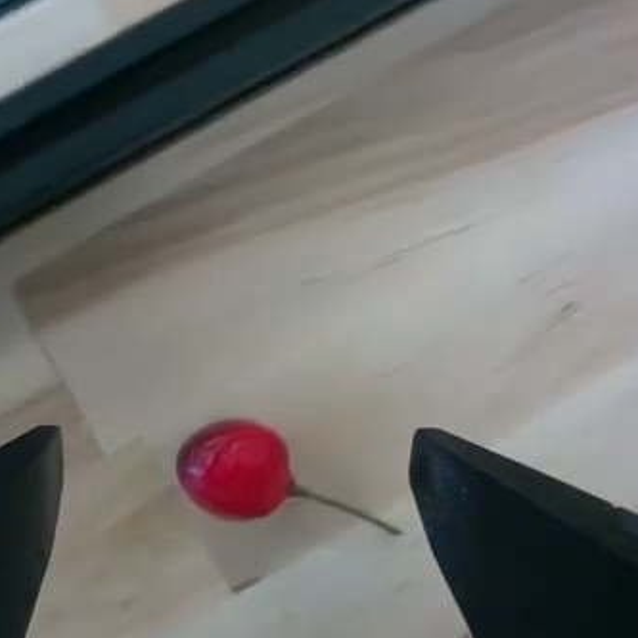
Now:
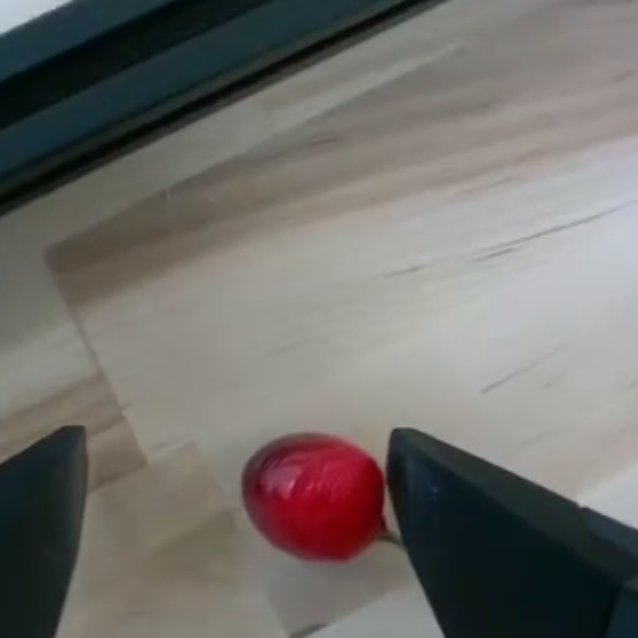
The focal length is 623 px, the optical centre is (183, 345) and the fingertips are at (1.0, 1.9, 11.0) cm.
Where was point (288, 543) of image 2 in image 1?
[215, 508]
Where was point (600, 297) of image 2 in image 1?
[474, 294]
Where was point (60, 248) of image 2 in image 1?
[25, 280]
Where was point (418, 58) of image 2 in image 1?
[308, 107]
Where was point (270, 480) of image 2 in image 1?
[198, 459]
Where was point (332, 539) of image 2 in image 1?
[250, 502]
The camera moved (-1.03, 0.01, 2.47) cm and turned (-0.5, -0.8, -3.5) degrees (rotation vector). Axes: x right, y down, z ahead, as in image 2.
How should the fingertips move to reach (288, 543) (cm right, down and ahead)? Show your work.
Match in image 1: (215, 508)
Lens distortion: small
Without the rotation = (215, 508) rotated by (0.5, 0.8, 3.5) degrees = (214, 504)
Parallax in x = 214 − 288 = -74 px
Pixels from centre = 214 − 183 = 31 px
Depth = (focal length × move right − pixels from centre × move ahead) ÷ parallax = (623 × (-1.03) − 31 × 2.47) ÷ (-74) = (-641.69 − 76.57) ÷ (-74) = -718.26 ÷ (-74) = 9.7 cm
Right of the camera = (x − centre x) × depth ÷ focal length = (288 − 183) × 9.7 ÷ 623 = 1.6 cm
Down from the camera = (y − centre y) × depth ÷ focal length = (543 − 345) × 9.7 ÷ 623 = 3.1 cm
From the fingertips = (right, down, depth) − fingertips = (1.6, 3.1, 9.7) − (1.0, 1.9, 11.0) = (0.6, 1.2, -1.3) cm
Between the fingers? yes
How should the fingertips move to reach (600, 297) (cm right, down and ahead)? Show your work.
Match in image 1: (474, 294)
Lens distortion: small
Without the rotation = (474, 294) rotated by (0.5, 0.8, 3.5) degrees = (488, 306)
Parallax in x = 488 − 600 = -112 px
Pixels from centre = 488 − 183 = 305 px
Depth = (focal length × move right − pixels from centre × move ahead) ÷ parallax = (623 × (-1.03) − 305 × 2.47) ÷ (-112) = (-641.69 − 753.35) ÷ (-112) = -1395.04 ÷ (-112) = 12.5 cm
Right of the camera = (x − centre x) × depth ÷ focal length = (600 − 183) × 12.5 ÷ 623 = 8.4 cm
Down from the camera = (y − centre y) × depth ÷ focal length = (297 − 345) × 12.5 ÷ 623 = -1.0 cm
From the fingertips = (right, down, depth) − fingertips = (8.4, -1.0, 12.5) − (1.0, 1.9, 11.0) = (7.4, -2.9, 1.5) cm
Between the fingers? no
